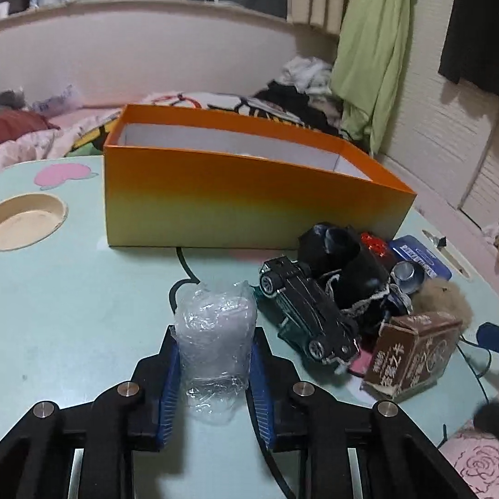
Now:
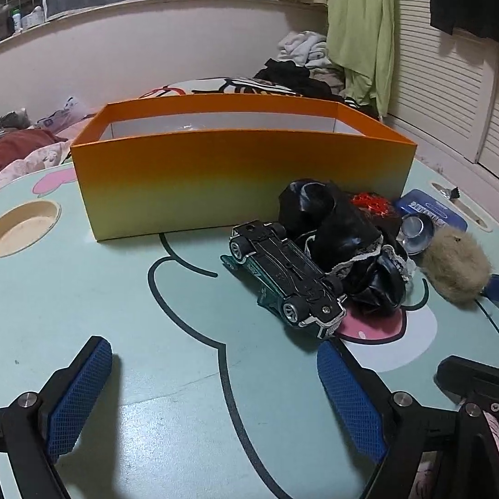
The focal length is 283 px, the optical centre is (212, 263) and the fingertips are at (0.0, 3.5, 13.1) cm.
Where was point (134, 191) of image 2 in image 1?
[161, 205]
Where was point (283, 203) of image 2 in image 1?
[306, 243]
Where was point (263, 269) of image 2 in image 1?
[292, 306]
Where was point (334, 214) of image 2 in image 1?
[359, 258]
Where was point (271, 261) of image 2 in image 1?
[298, 299]
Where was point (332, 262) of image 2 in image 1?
[353, 300]
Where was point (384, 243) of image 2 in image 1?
[390, 283]
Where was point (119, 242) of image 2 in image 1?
[133, 251]
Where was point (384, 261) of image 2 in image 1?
[393, 298]
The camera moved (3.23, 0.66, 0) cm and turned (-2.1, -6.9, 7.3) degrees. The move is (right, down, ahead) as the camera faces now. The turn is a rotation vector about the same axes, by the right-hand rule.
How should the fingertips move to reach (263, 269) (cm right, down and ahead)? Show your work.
Match in image 1: (292, 306)
Lens distortion: small
Without the rotation = (292, 306) rotated by (2.1, 6.9, -7.3) degrees = (334, 284)
Parallax in x = 334 - 263 = 71 px
Pixels from centre = 334 - 212 = 122 px
Depth = (focal length · move right - pixels from centre · move ahead) / parallax = (283 · 3.23 - 122 · 0) / 71 = (914.09 - 0) / 71 = 914.09 / 71 = 12.9 cm
Right of the camera = (x - centre x) · depth / focal length = (263 - 212) · 12.9 / 283 = 2.3 cm
Down from the camera = (y - centre y) · depth / focal length = (269 - 263) · 12.9 / 283 = 0.3 cm
Offset = (right, down, depth) - fingertips = (2.3, 0.3, 12.9) - (0.0, 3.5, 13.1) = (2.3, -3.2, -0.2) cm
Between the fingers? no
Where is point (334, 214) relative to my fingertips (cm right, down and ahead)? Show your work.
Match in image 1: (359, 258)
Lens distortion: too large to triangulate
Depth by eye ≈ 12.6 cm
Right of the camera ≈ 5.9 cm
Down from the camera ≈ -2.4 cm
Offset = (right, down, depth) - fingertips = (5.9, -2.4, 12.6) - (0.0, 3.5, 13.1) = (5.9, -5.9, -0.5) cm
Between the fingers? no
